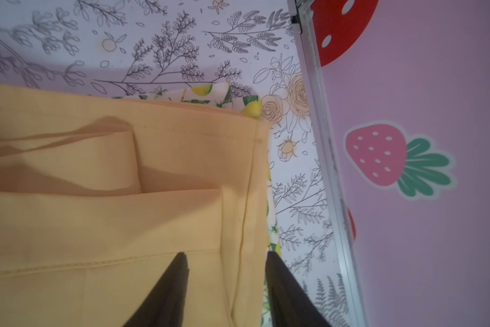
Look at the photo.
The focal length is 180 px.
how far r the fingers from the tan cloth located at (200, 149)
approximately 6.9 centimeters
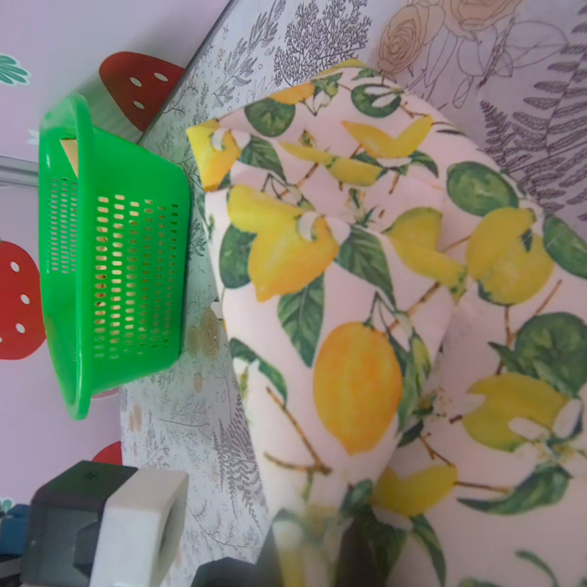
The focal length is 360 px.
how far r the fingers from the green basket located at (113, 215)
approximately 28.9 centimeters
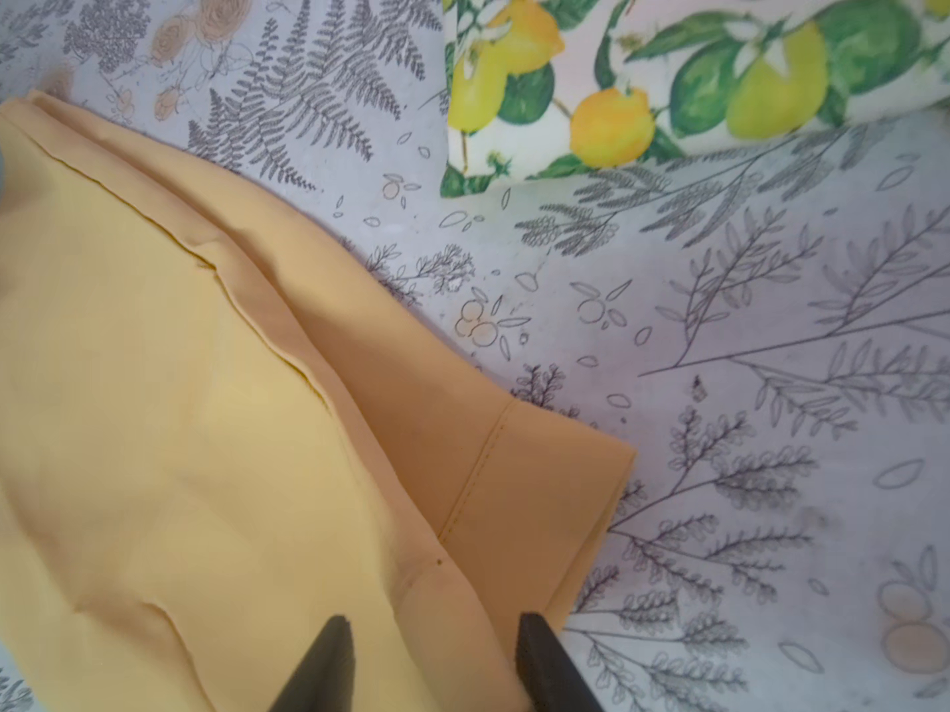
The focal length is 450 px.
how far r the fingers from the lemon-print skirt located at (582, 84)
approximately 14.9 centimeters
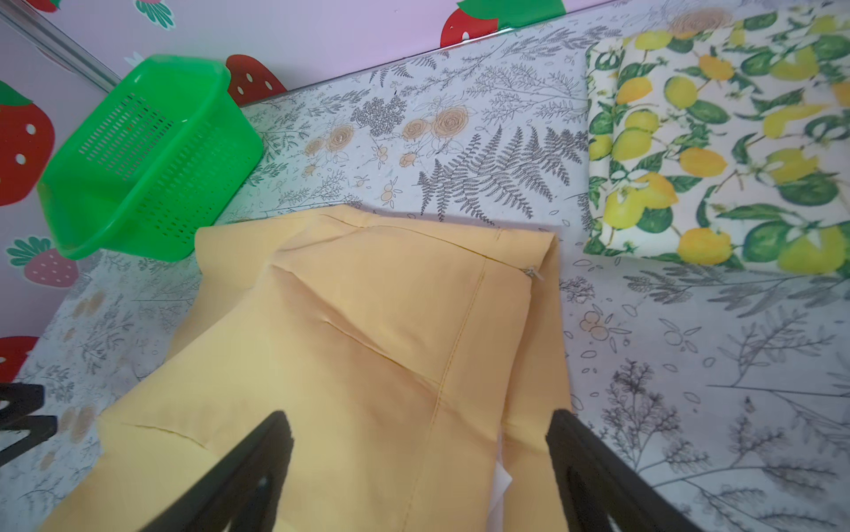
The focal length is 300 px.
how far r the fingers from the cloth located at (718, 183)
approximately 21.0 centimeters
